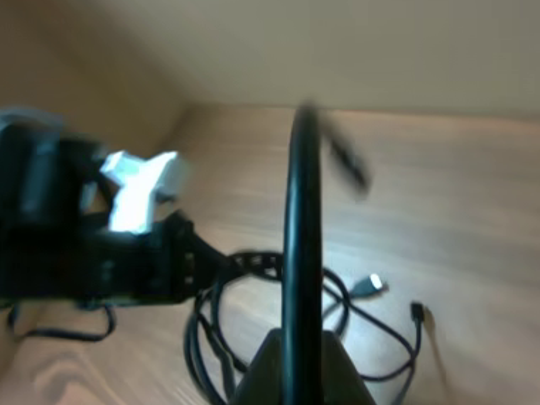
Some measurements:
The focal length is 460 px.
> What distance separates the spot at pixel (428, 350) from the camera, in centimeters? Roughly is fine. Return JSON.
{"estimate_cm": 51}
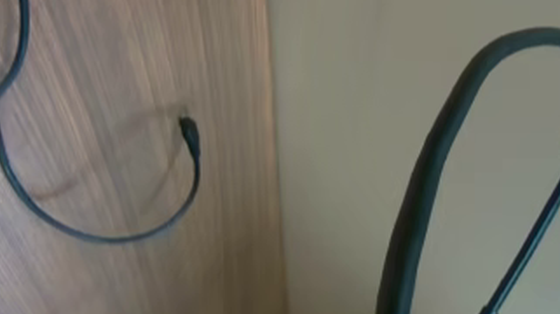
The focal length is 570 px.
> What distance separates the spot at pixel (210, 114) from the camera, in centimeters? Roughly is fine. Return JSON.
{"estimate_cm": 65}
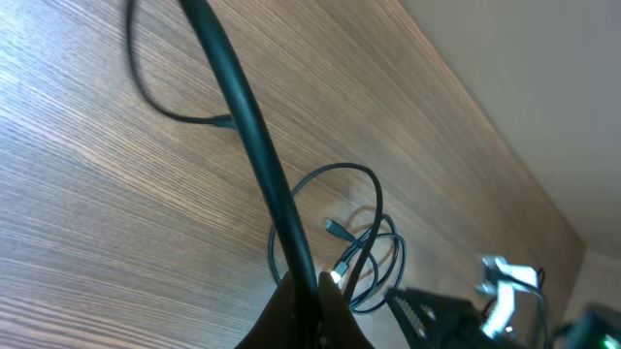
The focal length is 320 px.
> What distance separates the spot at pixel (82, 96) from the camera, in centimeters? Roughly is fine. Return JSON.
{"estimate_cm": 27}
